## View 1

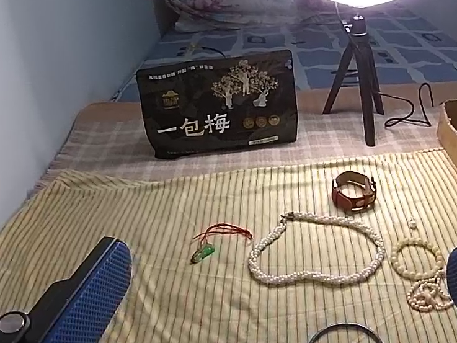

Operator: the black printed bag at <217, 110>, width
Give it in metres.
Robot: 0.145 meters.
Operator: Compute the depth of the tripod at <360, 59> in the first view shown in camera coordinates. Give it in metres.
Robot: 0.597 meters.
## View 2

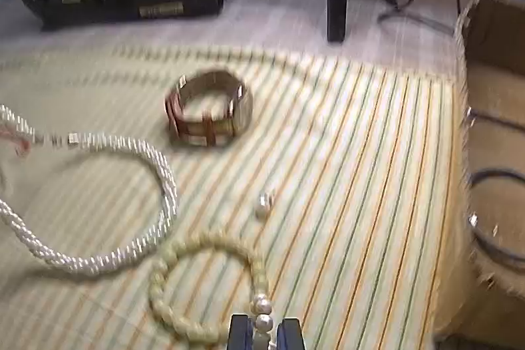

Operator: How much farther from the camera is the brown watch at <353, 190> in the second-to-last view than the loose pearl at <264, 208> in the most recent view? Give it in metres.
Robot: 0.280 meters.
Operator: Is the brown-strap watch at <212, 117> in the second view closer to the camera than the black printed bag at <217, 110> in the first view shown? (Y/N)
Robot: Y.
